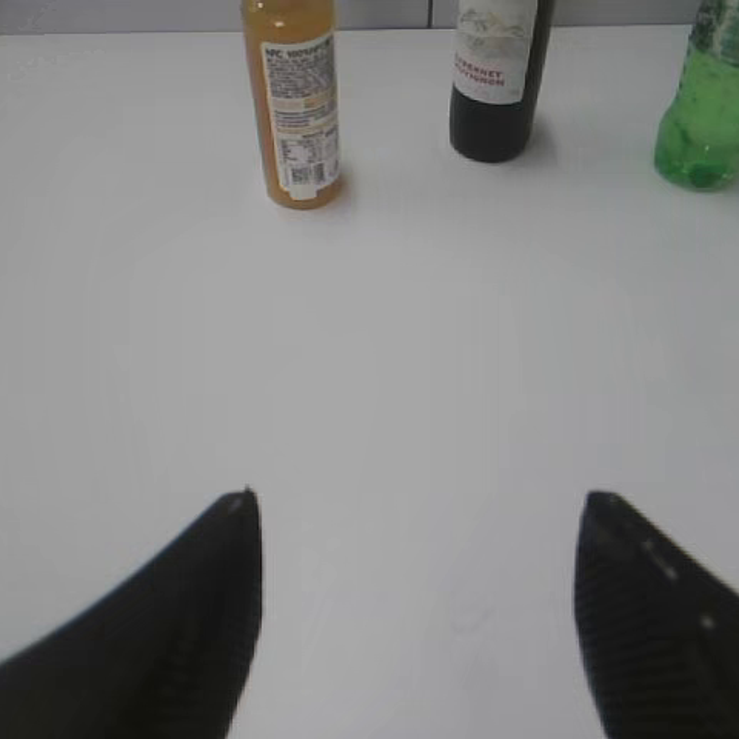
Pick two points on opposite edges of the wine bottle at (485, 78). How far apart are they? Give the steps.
True span ≈ 5.6 cm
Edges: (454, 76), (538, 82)
Span in pixels = √((538 − 454)² + (82 − 76)²) = 84 px
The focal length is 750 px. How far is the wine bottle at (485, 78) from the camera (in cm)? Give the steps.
Distance from the camera = focal length × true span ÷ span in pixels = 750 × 5.6 ÷ 84 = 50.0 cm
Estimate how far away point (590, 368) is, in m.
0.43
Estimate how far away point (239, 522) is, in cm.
10.5
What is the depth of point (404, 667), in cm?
32.4
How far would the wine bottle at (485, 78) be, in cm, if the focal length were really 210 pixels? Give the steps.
Distance from the camera = focal length × true span ÷ span in pixels = 210 × 5.6 ÷ 84 = 14.0 cm
